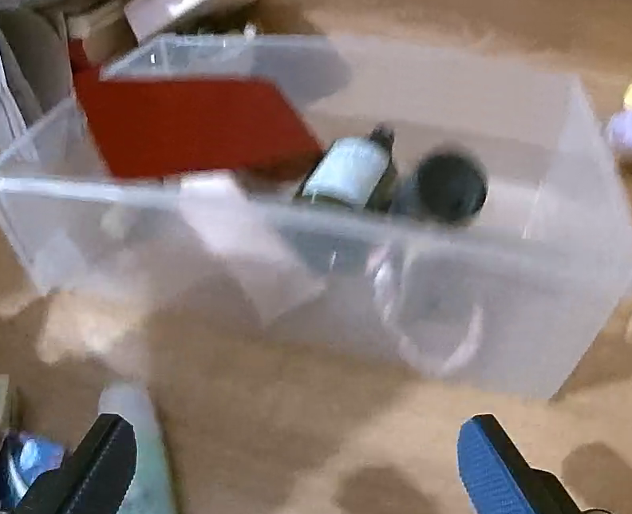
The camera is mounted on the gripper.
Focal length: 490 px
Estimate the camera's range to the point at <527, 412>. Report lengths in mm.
roughly 174 mm
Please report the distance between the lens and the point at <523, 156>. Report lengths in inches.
roughly 10.7 in
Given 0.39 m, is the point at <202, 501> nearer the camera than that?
yes
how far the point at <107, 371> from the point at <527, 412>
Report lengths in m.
roughly 0.177 m
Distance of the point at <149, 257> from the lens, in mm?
roughly 187 mm
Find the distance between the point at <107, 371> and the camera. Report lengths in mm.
roughly 198 mm
